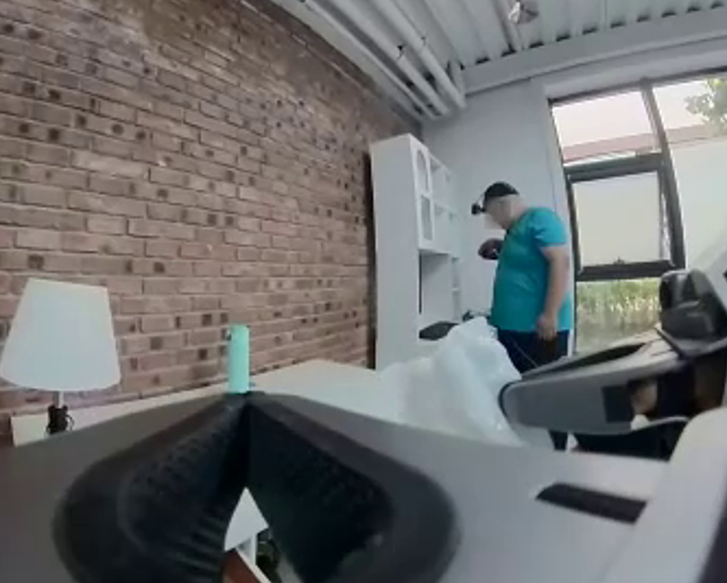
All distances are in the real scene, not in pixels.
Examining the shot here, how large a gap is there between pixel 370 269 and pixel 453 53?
204.8 centimetres

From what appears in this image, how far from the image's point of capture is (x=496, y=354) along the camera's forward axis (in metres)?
0.23

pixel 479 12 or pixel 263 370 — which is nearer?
pixel 263 370

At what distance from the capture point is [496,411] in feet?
0.71

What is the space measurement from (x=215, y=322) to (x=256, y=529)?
2.418 feet

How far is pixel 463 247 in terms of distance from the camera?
2.92 m

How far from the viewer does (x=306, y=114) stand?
4.754 feet

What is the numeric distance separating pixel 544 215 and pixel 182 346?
5.990ft

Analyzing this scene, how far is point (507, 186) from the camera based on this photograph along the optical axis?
1978 mm

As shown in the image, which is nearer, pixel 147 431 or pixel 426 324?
pixel 147 431

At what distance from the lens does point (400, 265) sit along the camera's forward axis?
1.86 m

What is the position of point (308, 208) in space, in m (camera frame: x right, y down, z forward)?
(-0.236, -0.377, 1.470)

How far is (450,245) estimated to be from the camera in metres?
2.48

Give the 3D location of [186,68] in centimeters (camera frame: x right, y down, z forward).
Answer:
(-55.4, -76.5, 84.7)

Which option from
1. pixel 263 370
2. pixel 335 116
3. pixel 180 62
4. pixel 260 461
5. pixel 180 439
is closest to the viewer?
pixel 180 439

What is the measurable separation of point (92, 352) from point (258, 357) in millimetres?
850

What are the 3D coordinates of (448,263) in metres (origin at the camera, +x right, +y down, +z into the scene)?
(0.606, -0.192, 2.451)

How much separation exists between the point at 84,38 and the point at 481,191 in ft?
9.63

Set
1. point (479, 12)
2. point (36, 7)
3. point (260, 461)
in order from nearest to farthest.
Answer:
point (260, 461)
point (36, 7)
point (479, 12)

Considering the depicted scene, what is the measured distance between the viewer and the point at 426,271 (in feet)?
8.16

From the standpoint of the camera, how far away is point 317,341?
5.133ft

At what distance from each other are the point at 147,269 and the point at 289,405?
91.1 cm

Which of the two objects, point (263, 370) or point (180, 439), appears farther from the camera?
point (263, 370)
